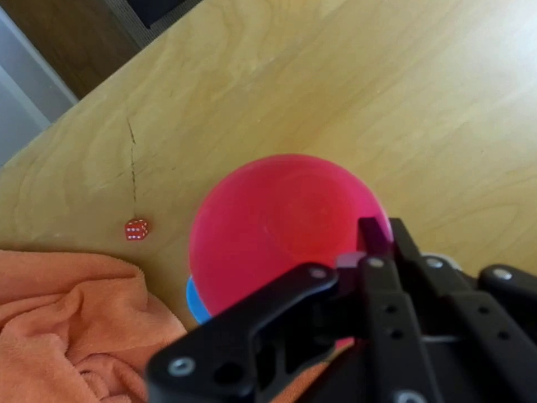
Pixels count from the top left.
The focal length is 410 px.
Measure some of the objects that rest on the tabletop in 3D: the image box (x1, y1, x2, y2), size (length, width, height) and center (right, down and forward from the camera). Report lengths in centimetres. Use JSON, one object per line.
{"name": "red die", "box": [125, 219, 149, 241], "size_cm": [1.6, 1.6, 1.6], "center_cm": [-11.7, 2.4, 38.5]}

